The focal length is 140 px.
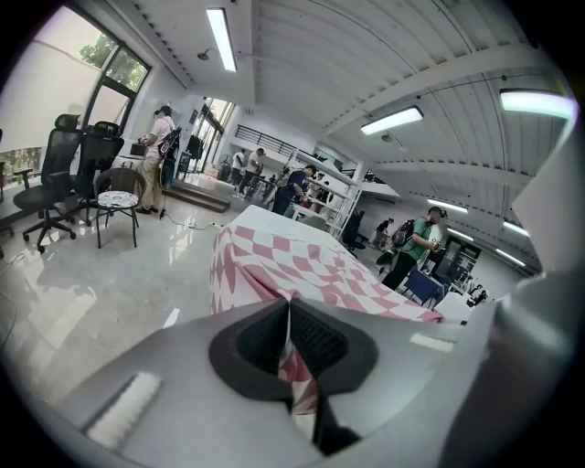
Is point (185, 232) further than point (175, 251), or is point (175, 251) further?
point (185, 232)

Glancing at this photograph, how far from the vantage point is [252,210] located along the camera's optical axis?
855 millimetres

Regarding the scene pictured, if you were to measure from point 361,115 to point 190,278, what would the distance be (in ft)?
10.684

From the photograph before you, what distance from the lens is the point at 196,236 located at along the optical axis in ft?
5.583

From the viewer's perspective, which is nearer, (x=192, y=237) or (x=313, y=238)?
(x=313, y=238)

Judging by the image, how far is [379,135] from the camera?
2282mm

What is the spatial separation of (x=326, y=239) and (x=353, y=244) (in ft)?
9.637

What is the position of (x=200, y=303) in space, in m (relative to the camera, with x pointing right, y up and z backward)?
(-0.672, -0.562, -0.899)

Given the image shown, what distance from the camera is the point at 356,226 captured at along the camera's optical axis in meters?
3.603

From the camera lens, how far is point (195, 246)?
1.500 meters

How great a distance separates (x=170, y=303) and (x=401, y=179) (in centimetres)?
577.2

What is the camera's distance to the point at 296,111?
2.771 meters

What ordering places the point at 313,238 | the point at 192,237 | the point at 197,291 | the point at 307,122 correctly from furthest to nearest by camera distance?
the point at 307,122 > the point at 192,237 > the point at 197,291 > the point at 313,238

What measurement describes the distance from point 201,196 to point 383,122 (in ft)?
12.719

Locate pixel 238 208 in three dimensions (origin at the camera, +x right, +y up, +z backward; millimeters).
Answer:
(-1314, 590, -3554)

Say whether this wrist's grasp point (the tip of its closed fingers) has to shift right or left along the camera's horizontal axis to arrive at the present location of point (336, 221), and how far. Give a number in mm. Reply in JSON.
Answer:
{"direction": "right", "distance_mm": 1463}

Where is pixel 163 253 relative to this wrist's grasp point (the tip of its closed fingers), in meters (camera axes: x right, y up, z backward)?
(-1.291, -0.183, -1.026)

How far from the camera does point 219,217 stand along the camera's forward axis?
2.665m

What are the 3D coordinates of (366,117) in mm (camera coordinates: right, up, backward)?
(1490, 2151, -1962)

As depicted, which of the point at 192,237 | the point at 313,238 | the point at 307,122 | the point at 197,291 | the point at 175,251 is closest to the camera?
the point at 313,238

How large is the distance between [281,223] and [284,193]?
5.567ft

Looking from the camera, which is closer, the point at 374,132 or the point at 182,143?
the point at 374,132

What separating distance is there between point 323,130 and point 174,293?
13.998 ft

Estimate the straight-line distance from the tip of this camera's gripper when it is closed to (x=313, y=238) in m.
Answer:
0.721

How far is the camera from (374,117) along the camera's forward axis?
184.2 cm

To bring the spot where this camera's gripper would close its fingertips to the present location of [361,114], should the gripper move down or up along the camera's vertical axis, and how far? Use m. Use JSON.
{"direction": "up", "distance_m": 2.003}

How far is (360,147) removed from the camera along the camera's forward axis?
320.8cm
